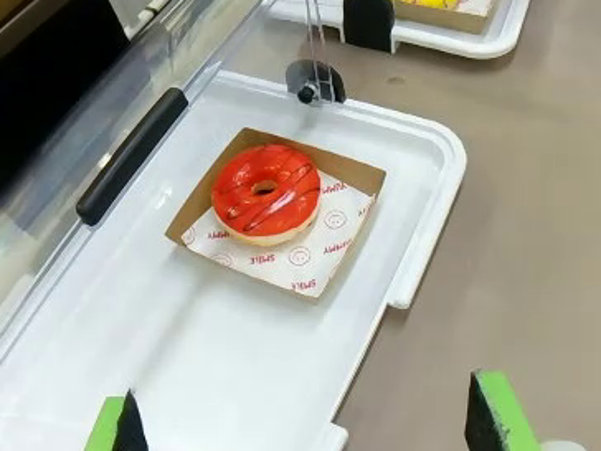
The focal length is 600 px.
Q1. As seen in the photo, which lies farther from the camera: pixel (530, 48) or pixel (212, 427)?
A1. pixel (530, 48)

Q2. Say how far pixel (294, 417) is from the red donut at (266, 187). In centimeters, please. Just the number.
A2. 18.8

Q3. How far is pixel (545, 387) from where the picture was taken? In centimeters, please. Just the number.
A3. 40.7

